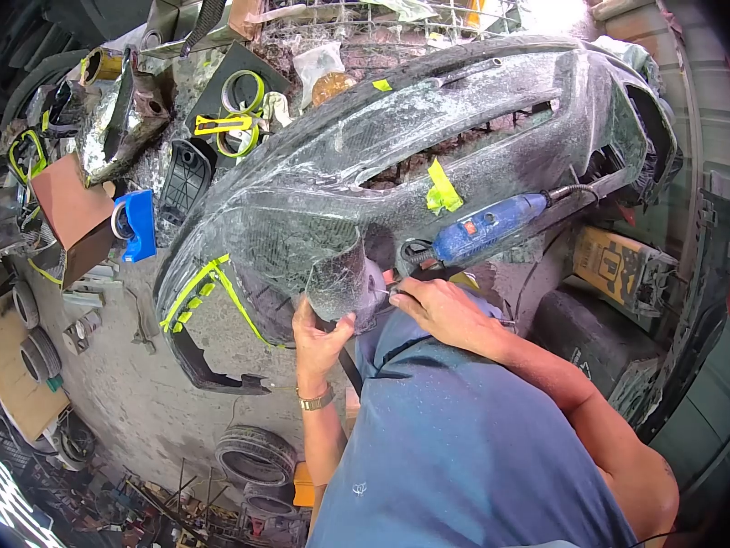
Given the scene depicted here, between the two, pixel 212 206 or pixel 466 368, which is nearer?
pixel 466 368

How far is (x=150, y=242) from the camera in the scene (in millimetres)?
525

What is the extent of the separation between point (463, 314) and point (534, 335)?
1.609m

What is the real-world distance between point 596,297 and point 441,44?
153.7 centimetres

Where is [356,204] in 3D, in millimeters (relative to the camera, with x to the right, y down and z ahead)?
(-10, -83, 333)

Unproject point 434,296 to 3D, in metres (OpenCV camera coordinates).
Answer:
(0.084, 0.027, 0.331)

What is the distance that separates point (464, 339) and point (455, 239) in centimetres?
13.1

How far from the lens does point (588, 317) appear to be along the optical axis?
1.079 meters

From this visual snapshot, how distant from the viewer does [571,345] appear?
1120mm

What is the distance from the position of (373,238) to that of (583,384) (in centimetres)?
35.5

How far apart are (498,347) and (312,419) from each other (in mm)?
265

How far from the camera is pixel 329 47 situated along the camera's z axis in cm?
38.3

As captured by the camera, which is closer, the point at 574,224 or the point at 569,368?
the point at 569,368

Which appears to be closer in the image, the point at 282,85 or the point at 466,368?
the point at 466,368

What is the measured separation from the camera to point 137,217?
0.461 m

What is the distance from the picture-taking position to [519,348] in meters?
0.301

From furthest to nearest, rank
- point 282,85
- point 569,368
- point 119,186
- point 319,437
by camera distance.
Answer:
point 119,186 > point 282,85 > point 319,437 > point 569,368

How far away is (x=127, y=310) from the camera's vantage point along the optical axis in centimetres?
148.2

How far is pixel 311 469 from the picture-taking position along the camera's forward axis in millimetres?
350

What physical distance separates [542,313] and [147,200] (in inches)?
74.06

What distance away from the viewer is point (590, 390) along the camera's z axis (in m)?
0.263

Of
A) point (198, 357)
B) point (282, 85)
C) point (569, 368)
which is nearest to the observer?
point (569, 368)

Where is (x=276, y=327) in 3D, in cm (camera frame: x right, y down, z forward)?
(-15.0, 9.2, 45.4)
